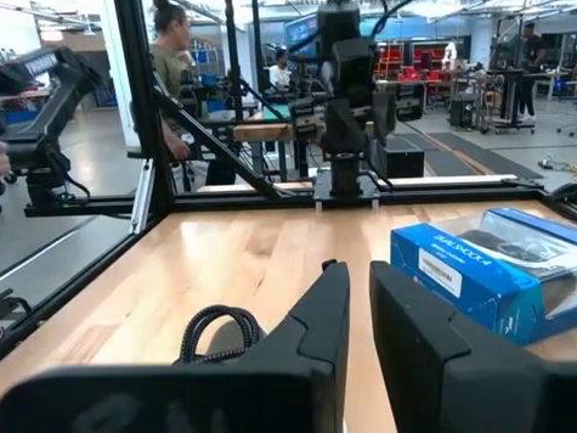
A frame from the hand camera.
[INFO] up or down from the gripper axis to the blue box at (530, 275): down
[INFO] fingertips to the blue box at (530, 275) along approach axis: 22.2 centimetres
